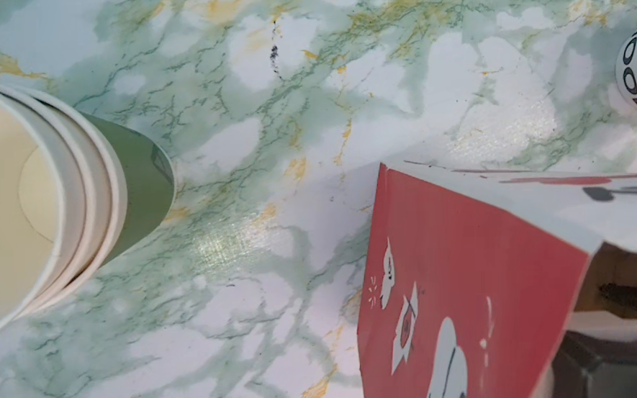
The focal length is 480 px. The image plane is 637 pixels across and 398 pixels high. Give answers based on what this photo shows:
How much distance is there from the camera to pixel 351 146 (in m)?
0.338

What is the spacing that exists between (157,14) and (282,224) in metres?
0.143

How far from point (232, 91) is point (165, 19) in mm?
56

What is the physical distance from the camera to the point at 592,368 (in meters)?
0.095

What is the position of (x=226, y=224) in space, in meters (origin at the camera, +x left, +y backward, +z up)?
(0.052, -0.349, -0.014)

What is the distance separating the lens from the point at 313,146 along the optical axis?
1.116 feet

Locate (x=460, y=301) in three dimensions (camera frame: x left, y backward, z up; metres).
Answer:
(-0.032, -0.106, -0.022)

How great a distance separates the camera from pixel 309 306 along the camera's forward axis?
0.349 meters

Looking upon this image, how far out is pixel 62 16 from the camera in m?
0.347

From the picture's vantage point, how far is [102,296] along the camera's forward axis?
35.9 centimetres

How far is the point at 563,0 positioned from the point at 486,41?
0.067 m

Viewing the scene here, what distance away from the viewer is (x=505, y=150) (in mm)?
329

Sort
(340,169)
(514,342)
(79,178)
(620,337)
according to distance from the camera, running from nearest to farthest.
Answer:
(514,342)
(620,337)
(79,178)
(340,169)

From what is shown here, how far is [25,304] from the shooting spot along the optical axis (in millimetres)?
206

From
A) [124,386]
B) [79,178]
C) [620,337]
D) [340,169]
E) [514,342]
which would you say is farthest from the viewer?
[124,386]

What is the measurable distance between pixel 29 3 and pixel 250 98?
128 mm

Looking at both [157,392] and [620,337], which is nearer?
[620,337]

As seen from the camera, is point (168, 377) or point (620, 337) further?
point (168, 377)

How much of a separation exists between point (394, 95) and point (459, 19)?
2.70 inches

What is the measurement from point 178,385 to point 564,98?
317mm

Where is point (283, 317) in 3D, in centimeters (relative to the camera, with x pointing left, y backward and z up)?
(1.7, -35.1, -7.2)

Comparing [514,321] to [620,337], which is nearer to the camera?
[514,321]

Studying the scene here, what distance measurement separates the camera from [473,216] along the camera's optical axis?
10.4cm
